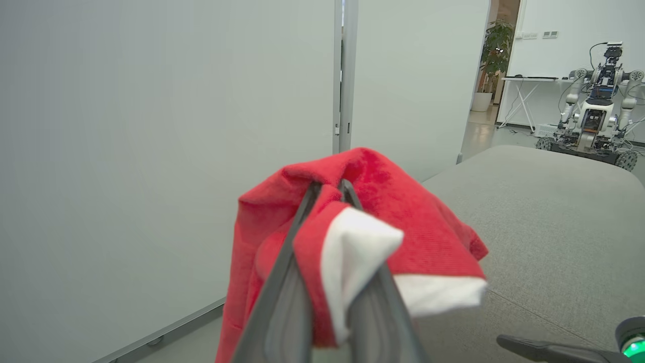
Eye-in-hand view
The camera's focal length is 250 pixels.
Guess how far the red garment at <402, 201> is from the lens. 9.7 cm
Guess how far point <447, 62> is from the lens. 104.0 cm
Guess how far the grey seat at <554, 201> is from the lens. 55.3 cm
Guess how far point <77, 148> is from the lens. 38.0 cm
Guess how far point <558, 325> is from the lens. 31.2 cm
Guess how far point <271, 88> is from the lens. 58.0 cm
